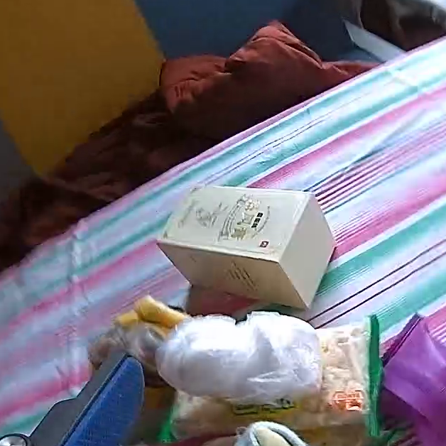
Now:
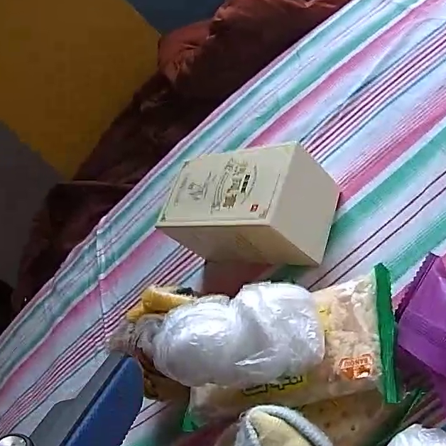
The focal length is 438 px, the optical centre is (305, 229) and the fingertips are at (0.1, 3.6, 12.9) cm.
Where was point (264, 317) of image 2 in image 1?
[276, 342]
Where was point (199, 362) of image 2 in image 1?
[212, 373]
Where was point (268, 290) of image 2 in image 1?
[279, 320]
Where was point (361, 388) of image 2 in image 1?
[347, 421]
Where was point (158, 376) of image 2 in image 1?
[153, 384]
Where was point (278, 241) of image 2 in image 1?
[279, 279]
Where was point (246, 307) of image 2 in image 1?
[261, 331]
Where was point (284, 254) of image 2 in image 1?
[278, 293]
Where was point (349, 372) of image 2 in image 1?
[342, 404]
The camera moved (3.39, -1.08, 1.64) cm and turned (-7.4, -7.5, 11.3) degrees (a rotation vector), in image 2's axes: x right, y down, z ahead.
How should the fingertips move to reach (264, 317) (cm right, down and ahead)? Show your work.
In image 1: (276, 342)
Lens distortion: small
Without the rotation = (276, 342) rotated by (7.4, 7.5, -11.3) degrees = (350, 282)
Parallax in x = 350 − 264 = 86 px
Pixels from centre = 350 − 305 = 45 px
Depth = (focal length × move right − pixels from centre × move ahead) / parallax = (438 × 3.39 − 45 × 1.64) / 86 = (1484.82 − 73.8) / 86 = 1411.02 / 86 = 16.4 cm
Right of the camera = (x − centre x) × depth / focal length = (264 − 305) × 16.4 / 438 = -1.5 cm
Down from the camera = (y − centre y) × depth / focal length = (317 − 229) × 16.4 / 438 = 3.3 cm
From the fingertips = (right, down, depth) − fingertips = (-1.5, 3.3, 16.4) − (0.1, 3.6, 12.9) = (-1.6, -0.3, 3.5) cm
Between the fingers? no
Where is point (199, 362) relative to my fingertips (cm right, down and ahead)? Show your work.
In image 1: (212, 373)
Lens distortion: significant, but it mostly cancels in the depth
Without the rotation = (212, 373) rotated by (7.4, 7.5, -11.3) degrees = (295, 320)
Parallax in x = 295 − 199 = 96 px
Pixels from centre = 295 − 305 = -10 px
Depth = (focal length × move right − pixels from centre × move ahead) / parallax = (438 × 3.39 − (-10) × 1.64) / 96 = (1484.82 − (-16.4)) / 96 = 1501.22 / 96 = 15.6 cm
Right of the camera ≈ -4.0 cm
Down from the camera ≈ 5.0 cm
From the fingertips = (right, down, depth) − fingertips = (-4.0, 5.0, 15.6) − (0.1, 3.6, 12.9) = (-4.1, 1.4, 2.7) cm
Between the fingers? no
